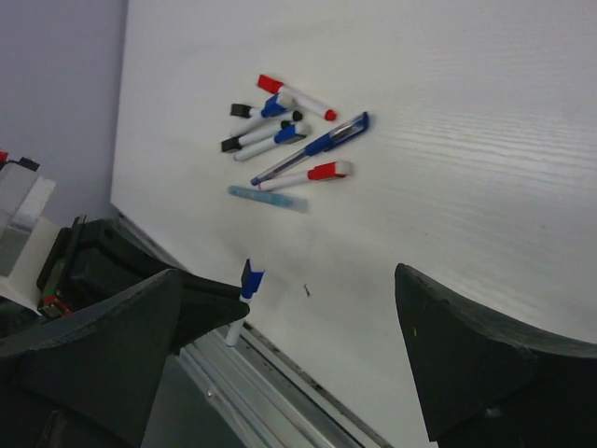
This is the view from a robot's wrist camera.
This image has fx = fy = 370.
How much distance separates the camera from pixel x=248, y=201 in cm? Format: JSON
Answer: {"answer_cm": 39.1}
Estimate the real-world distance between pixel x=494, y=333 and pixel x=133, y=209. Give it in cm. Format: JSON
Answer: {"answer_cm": 66.3}
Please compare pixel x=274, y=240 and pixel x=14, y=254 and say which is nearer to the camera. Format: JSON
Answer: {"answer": "pixel x=14, y=254"}
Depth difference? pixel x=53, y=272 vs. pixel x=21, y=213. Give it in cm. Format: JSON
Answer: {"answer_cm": 4.1}
